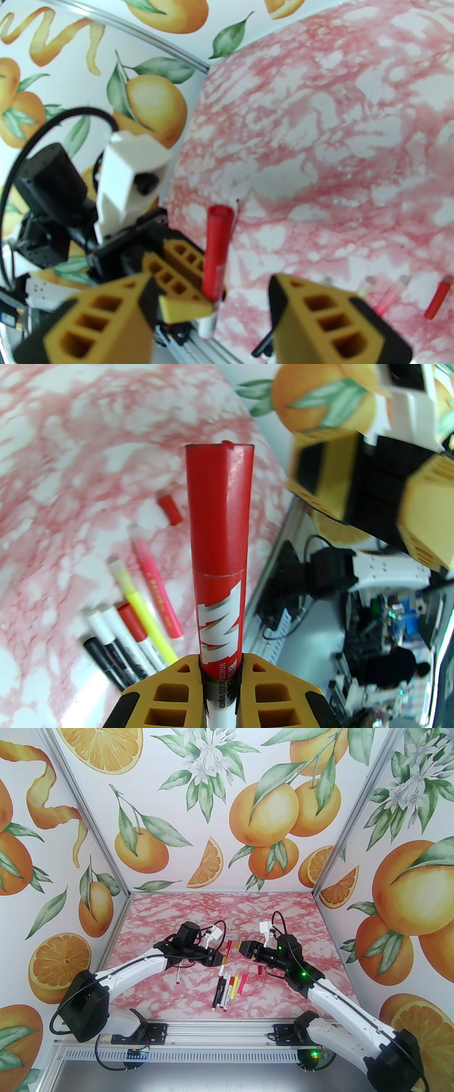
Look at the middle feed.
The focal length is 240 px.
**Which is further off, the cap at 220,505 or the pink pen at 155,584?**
The pink pen, I'd say.

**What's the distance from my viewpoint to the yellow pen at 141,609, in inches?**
9 inches or so.

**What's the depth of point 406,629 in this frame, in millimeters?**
2481 millimeters or so.

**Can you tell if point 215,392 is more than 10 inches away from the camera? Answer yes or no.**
Yes.

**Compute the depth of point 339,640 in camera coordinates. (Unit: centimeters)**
Around 74 centimeters.

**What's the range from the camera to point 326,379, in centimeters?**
Close to 41 centimeters.

